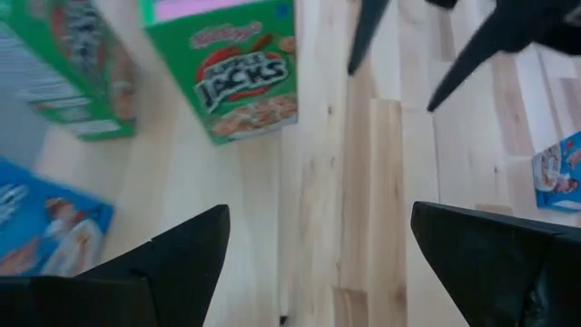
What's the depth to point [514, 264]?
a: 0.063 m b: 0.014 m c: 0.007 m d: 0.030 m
a
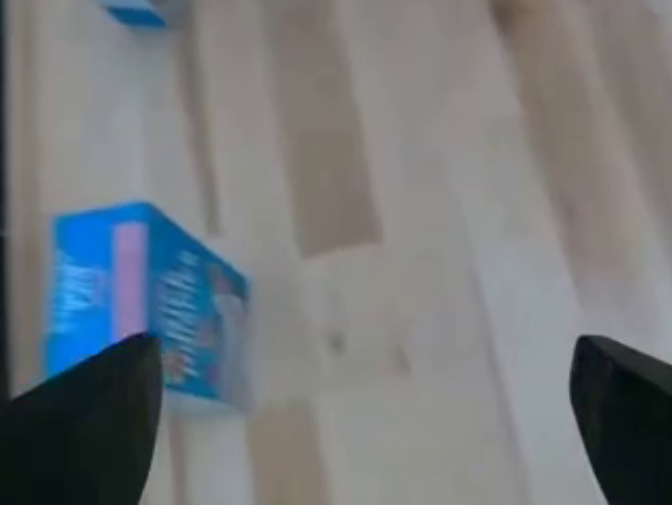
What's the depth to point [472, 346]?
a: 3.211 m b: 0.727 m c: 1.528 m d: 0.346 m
d
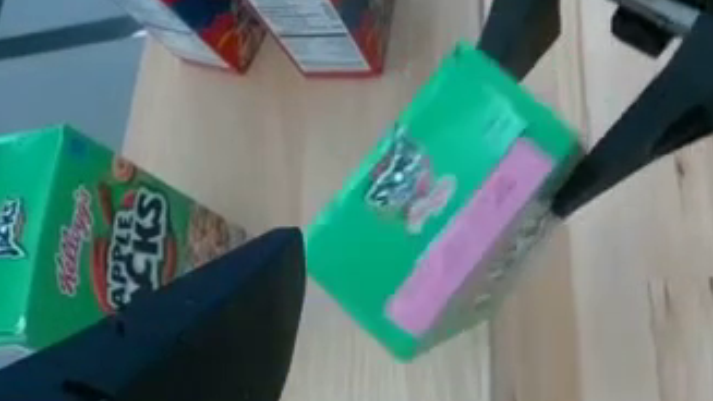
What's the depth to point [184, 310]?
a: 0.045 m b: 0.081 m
b
